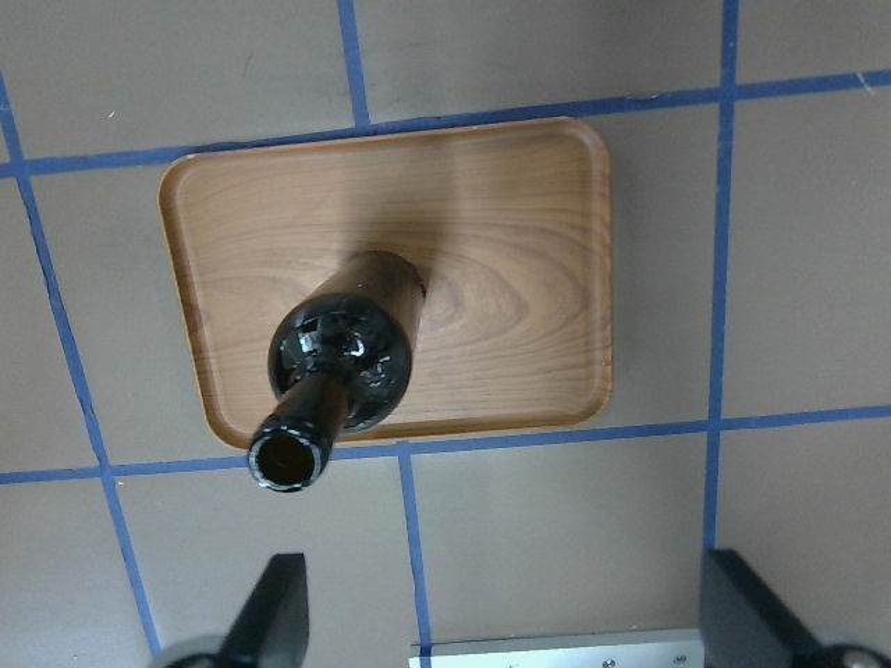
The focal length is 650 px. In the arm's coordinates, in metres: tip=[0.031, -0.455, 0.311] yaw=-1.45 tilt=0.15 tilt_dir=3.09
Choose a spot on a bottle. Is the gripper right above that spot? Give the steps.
Bottle: at (341, 348)
Going straight down, the gripper lands at: (479, 301)
Gap right in the picture ≈ -0.067 m
Gap up in the picture ≈ 0.015 m, ignoring height (the point only appears below the landing spot because of the viewpoint)
Picture right, in the arm's axes = (cos(yaw), sin(yaw)) = (cos(-1.45), sin(-1.45)) = (0.121, -0.993)
Picture up, in the arm's axes = (-sin(yaw), cos(yaw)) = (0.993, 0.121)
Move = gap right × picture right + gap up × picture up = -0.067 × (0.121, -0.993) + 0.015 × (0.993, 0.121) = (0.007, 0.068) m
Goal = tip + move = (0.031, -0.455) + (0.007, 0.068) = (0.038, -0.387) m
Distance to move = √(0.007² + 0.068²) = 0.068 m
Lined up (within 0.02 m)? 0.068 ≥ 0.02, so no
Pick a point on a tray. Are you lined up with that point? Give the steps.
Tray: at (496, 209)
Going straight down, the gripper lands at: (479, 301)
Gap right in the picture ≈ 0.013 m
Gap up in the picture ≈ 0.066 m
Picture right, in the arm's axes = (cos(yaw), sin(yaw)) = (cos(-1.45), sin(-1.45)) = (0.121, -0.993)
Picture up, in the arm's axes = (-sin(yaw), cos(yaw)) = (0.993, 0.121)
Move = gap right × picture right + gap up × picture up = 0.013 × (0.121, -0.993) + 0.066 × (0.993, 0.121) = (0.067, -0.005) m
Goal = tip + move = (0.031, -0.455) + (0.067, -0.005) = (0.098, -0.460) m
Distance to move = √(0.067² + (-0.005)²) = 0.067 m
Lined up (within 0.02 m)? 0.067 ≥ 0.02, so no
